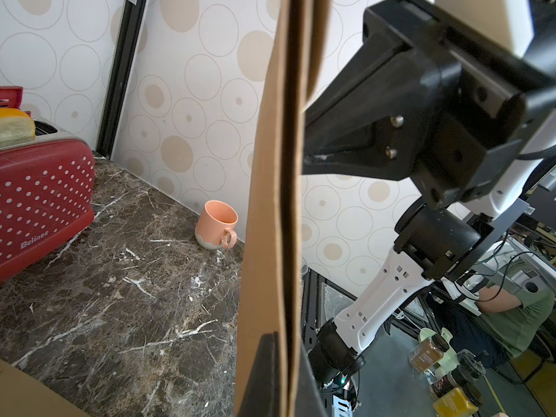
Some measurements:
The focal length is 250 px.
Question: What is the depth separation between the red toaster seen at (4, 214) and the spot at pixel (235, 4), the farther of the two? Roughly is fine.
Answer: Estimated 26 cm.

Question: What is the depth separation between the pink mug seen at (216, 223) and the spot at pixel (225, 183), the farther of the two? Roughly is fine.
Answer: Estimated 16 cm.

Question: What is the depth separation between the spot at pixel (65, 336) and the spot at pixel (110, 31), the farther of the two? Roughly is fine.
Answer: Estimated 25 cm.

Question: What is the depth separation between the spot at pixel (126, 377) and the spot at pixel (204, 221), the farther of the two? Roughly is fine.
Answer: Estimated 25 cm.

